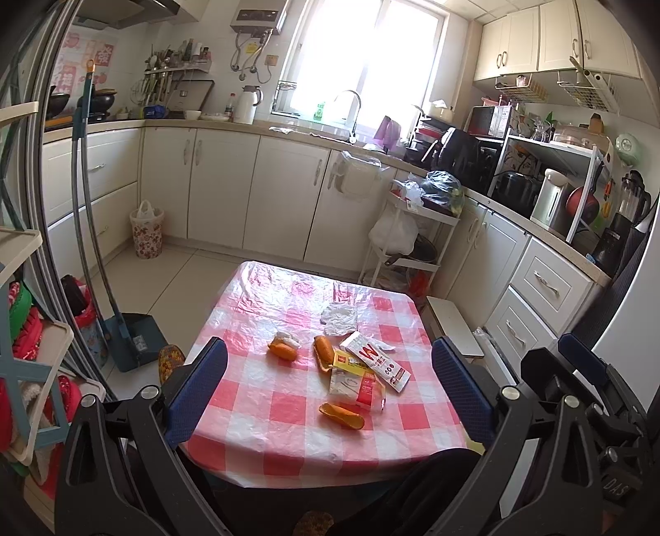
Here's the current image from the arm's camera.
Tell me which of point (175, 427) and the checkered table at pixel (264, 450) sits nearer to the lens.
Point (175, 427).
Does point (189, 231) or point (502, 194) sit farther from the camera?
Point (189, 231).
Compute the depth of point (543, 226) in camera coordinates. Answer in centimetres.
85.3 cm.
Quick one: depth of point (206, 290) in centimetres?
117.6 cm.
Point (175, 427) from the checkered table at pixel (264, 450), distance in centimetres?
28.9 cm.
